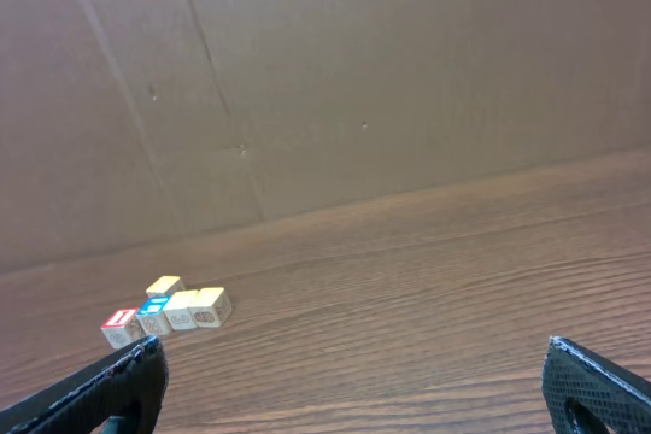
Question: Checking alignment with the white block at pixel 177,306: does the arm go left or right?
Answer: left

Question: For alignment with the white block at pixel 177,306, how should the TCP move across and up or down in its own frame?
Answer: left 188 mm, down 190 mm

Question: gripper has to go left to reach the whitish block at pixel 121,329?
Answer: yes

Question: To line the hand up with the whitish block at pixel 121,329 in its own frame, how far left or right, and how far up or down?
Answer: left 245 mm, down 208 mm

